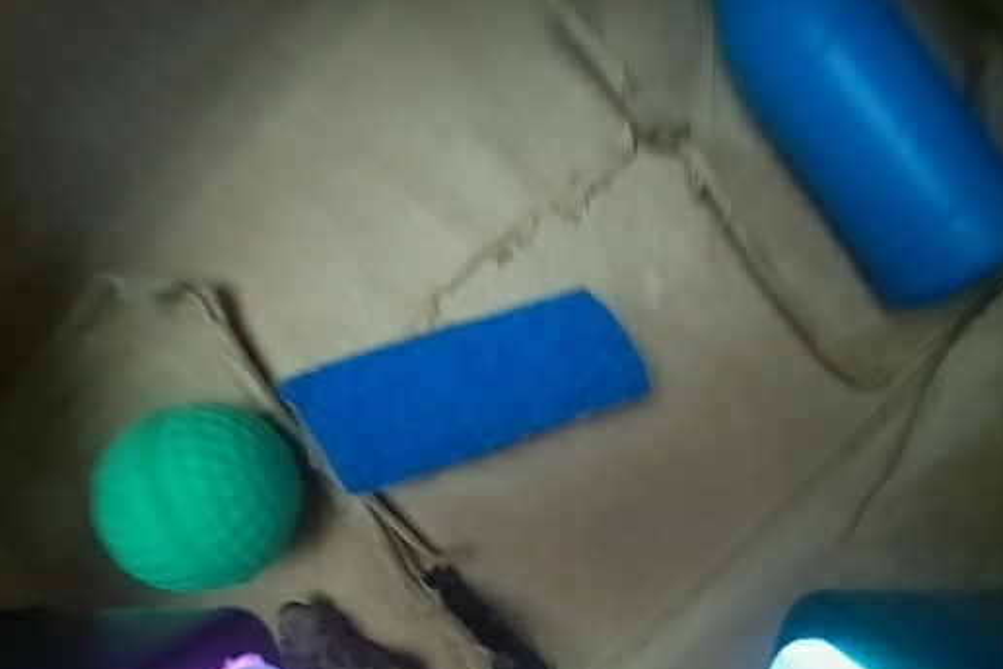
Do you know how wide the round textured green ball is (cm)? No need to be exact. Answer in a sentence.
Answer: The physical width of the round textured green ball comes out to 4 centimeters.
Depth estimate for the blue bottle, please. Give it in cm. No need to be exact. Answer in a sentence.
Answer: The blue bottle has a depth from the camera of 12 centimeters.
